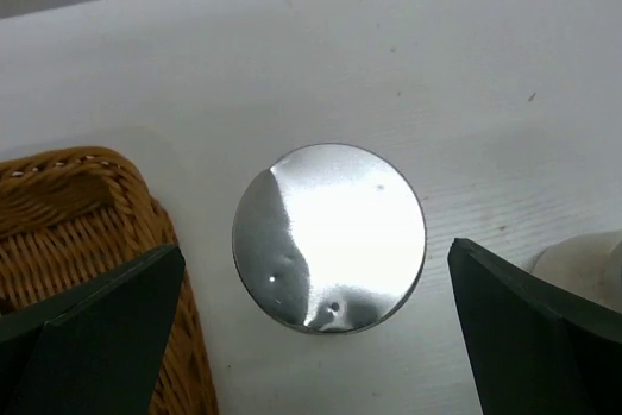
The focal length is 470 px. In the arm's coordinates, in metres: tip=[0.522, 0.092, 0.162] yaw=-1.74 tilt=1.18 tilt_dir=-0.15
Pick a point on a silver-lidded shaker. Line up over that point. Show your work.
Silver-lidded shaker: pixel (328, 237)
Going straight down, the gripper lands at: (314, 252)
Gap right in the picture ≈ 0.006 m
Gap up in the picture ≈ 0.003 m
Picture right, in the arm's axes = (cos(yaw), sin(yaw)) = (cos(-1.74), sin(-1.74)) = (-0.168, -0.986)
Picture up, in the arm's axes = (-sin(yaw), cos(yaw)) = (0.986, -0.168)
Move = gap right * picture right + gap up * picture up = 0.006 * (-0.168, -0.986) + 0.003 * (0.986, -0.168) = (0.002, -0.006) m
Target = tip + move = (0.522, 0.092) + (0.002, -0.006) = (0.524, 0.086) m
Length of the move = sqrt(0.002^2 + (-0.006)^2) = 0.006 m
Lined up before the move (within 0.02 m)? 0.006 < 0.02, so yes
